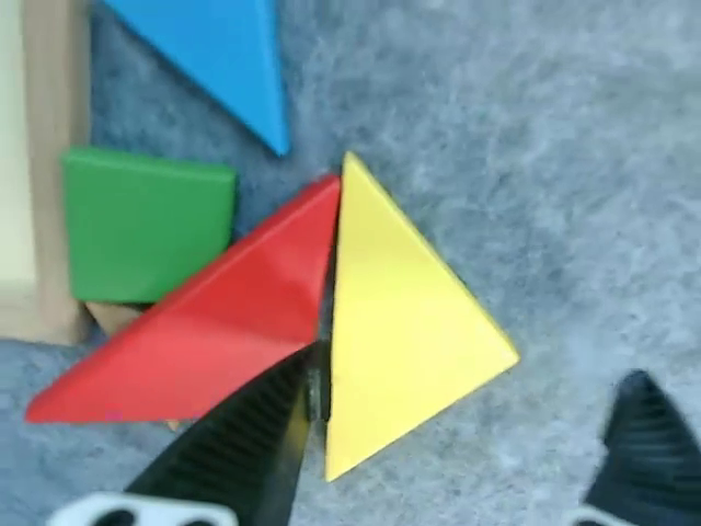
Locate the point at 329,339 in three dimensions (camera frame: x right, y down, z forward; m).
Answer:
(-0.010, 0.021, 0.135)

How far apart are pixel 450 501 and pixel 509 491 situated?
19 mm

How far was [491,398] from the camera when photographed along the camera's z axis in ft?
0.470

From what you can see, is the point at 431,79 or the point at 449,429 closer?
the point at 431,79

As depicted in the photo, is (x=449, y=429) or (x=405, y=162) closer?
(x=405, y=162)

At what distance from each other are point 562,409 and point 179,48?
13.6 centimetres

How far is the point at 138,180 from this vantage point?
113 millimetres

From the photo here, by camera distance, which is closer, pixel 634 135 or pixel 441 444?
pixel 634 135

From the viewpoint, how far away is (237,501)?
79 millimetres

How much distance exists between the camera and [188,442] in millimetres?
89

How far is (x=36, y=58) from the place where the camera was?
0.348 feet

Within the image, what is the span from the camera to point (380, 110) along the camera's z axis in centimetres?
11.2

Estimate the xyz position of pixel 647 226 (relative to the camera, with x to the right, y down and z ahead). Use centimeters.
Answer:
(6.9, -0.9, 12.1)

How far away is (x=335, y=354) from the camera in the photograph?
5.14 inches

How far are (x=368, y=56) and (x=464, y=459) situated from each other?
11.9 centimetres

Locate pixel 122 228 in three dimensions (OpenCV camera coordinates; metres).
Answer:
(-0.058, -0.008, 0.118)

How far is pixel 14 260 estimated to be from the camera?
12.8 cm

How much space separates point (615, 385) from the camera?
0.140 m

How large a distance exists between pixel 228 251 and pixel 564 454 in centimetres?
11.6

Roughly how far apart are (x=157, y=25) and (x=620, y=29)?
0.096 meters

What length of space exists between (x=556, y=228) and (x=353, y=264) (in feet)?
0.167
